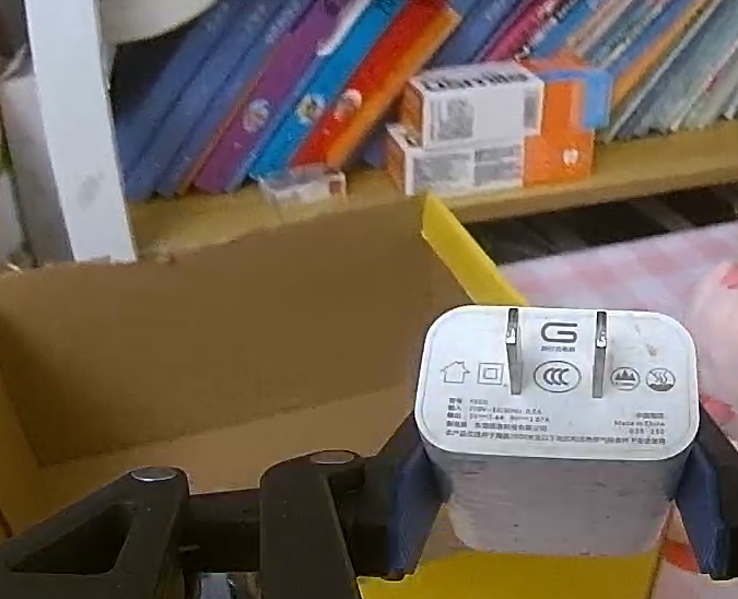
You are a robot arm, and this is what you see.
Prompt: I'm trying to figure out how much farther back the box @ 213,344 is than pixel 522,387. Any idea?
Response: Looks like 29.5 cm.

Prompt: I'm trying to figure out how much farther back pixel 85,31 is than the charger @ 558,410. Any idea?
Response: Looks like 30.3 cm.

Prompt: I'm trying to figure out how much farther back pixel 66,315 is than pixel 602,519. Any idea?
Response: Looks like 25.3 cm.

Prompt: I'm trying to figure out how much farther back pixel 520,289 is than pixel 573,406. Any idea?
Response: Looks like 43.1 cm.

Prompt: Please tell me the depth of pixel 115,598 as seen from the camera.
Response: About 7.3 cm from the camera.

